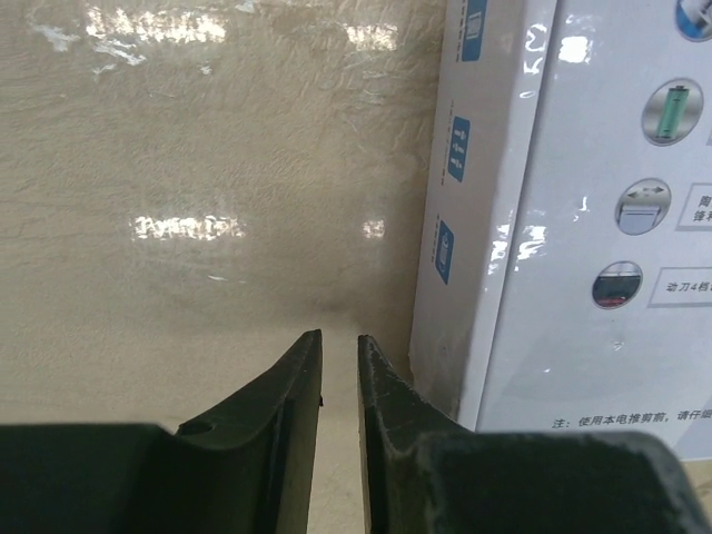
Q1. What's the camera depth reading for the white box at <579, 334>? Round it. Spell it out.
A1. four inches

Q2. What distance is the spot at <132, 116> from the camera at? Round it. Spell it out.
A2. five inches

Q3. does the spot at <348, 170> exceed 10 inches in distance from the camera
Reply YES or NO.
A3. NO

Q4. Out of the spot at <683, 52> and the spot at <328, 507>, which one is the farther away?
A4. the spot at <328, 507>

